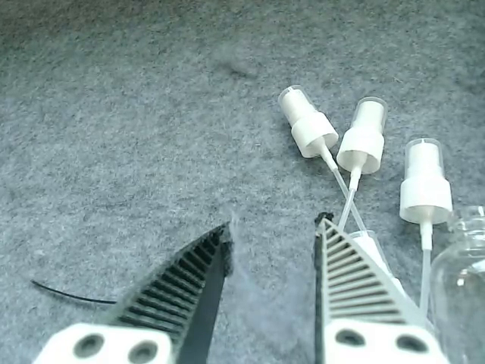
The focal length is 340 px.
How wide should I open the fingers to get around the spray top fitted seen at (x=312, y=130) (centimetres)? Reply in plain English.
The spray top fitted seen at (x=312, y=130): about 1.9cm.
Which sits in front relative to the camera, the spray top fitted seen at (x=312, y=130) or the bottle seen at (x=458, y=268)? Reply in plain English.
The bottle is closer.
